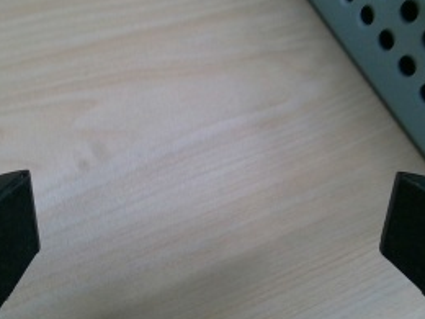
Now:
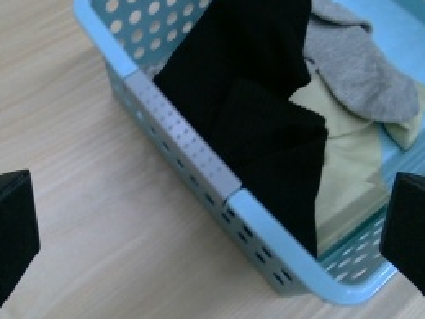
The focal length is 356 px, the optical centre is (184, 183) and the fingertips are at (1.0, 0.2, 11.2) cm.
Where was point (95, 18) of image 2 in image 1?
out of view
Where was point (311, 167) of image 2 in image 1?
out of view
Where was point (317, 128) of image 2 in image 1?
out of view
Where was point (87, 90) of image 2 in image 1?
out of view
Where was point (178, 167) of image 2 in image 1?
[358, 26]
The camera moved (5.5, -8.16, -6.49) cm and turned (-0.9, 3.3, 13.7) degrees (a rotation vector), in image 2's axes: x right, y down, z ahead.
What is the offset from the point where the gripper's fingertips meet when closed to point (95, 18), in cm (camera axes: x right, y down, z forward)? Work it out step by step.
In image 1: out of view, so can't triangulate
Depth ≈ 19.0 cm
Right of the camera = (x − centre x) × depth ÷ focal length = (95 − 184) × 19.0 ÷ 356 = -4.8 cm
Down from the camera = (y − centre y) × depth ÷ focal length = (18 − 183) × 19.0 ÷ 356 = -8.8 cm
From the fingertips = (right, down, depth) − fingertips = (-4.8, -8.8, 19.0) − (1.0, 0.2, 11.2) = (-5.8, -9.0, 7.8) cm
Between the fingers? no
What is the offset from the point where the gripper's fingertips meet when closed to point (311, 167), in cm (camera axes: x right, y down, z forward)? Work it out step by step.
In image 1: out of view, so can't triangulate
Depth ≈ 17.9 cm
Right of the camera = (x − centre x) × depth ÷ focal length = (311 − 184) × 17.9 ÷ 356 = 6.4 cm
Down from the camera = (y − centre y) × depth ÷ focal length = (167 − 183) × 17.9 ÷ 356 = -0.8 cm
From the fingertips = (right, down, depth) − fingertips = (6.4, -0.8, 17.9) − (1.0, 0.2, 11.2) = (5.4, -1.0, 6.7) cm
Between the fingers? no
